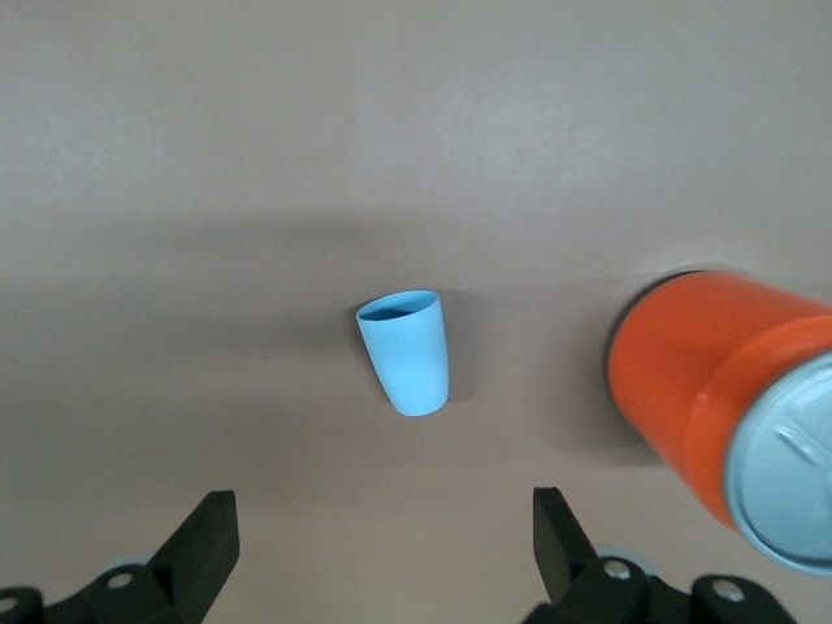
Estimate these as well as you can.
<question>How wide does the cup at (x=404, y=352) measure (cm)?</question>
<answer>7.2cm</answer>
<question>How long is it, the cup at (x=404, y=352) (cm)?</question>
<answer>12.2cm</answer>
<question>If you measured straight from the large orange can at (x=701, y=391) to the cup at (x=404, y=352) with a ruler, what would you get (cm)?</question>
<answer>23.3cm</answer>
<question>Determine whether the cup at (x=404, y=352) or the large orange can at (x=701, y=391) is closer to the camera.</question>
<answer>the large orange can</answer>
